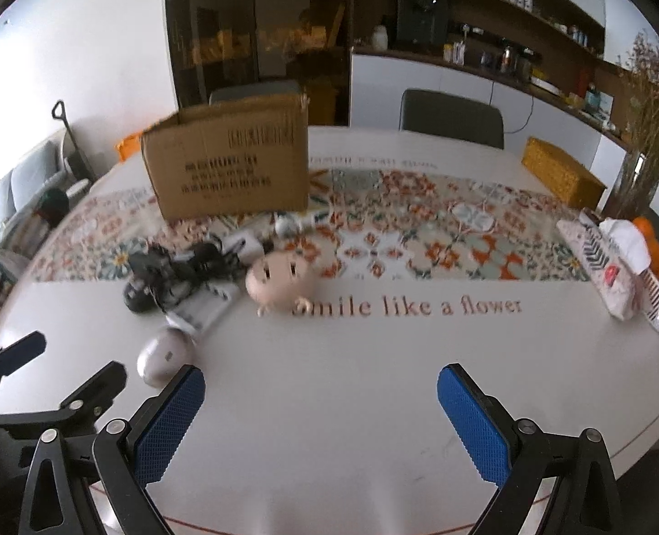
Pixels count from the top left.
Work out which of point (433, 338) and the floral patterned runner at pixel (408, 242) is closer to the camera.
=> point (433, 338)
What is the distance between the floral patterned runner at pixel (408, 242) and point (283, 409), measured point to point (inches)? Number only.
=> 10.0
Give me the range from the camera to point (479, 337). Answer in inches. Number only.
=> 10.0
